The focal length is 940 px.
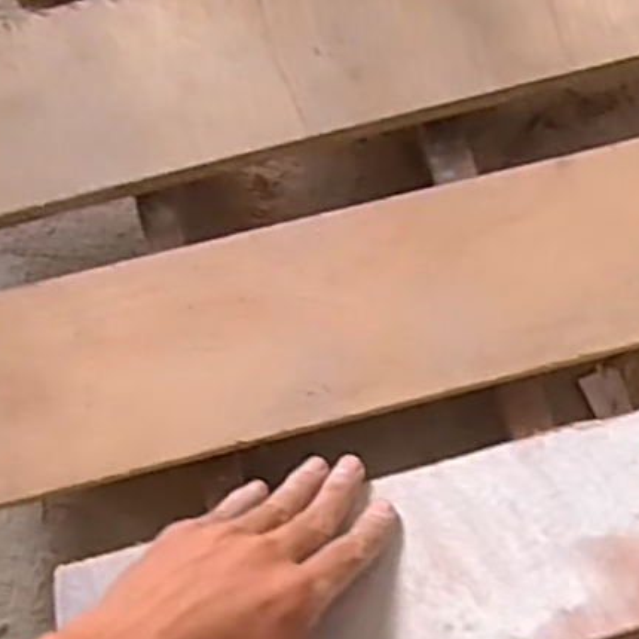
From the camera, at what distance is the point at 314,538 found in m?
0.430

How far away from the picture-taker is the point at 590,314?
19.75 inches

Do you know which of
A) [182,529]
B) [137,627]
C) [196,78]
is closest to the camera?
[137,627]

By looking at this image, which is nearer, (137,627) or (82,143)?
(137,627)

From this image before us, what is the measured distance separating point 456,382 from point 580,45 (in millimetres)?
209

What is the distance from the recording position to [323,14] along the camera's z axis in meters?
0.550

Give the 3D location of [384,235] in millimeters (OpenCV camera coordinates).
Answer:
(35, -44, 505)

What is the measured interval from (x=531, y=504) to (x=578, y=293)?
0.122 m

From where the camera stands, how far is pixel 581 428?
0.482m

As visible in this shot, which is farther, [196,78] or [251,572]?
[196,78]

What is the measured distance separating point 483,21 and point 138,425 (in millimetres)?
297

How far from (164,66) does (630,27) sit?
0.266m

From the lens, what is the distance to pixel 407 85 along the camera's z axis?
53.8 centimetres

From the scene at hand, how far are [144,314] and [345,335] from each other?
108 millimetres

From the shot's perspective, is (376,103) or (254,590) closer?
(254,590)

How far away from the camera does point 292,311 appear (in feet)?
1.647

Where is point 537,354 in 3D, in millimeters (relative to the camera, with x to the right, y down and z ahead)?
(117, 19, 497)

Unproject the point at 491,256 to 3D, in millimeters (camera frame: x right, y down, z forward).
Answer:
(93, -34, 505)

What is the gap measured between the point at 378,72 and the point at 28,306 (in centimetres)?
23.2

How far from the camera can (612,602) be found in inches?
16.39

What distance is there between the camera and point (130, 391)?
1.637ft

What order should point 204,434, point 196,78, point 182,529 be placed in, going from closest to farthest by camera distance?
1. point 182,529
2. point 204,434
3. point 196,78

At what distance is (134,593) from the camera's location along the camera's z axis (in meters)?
0.385
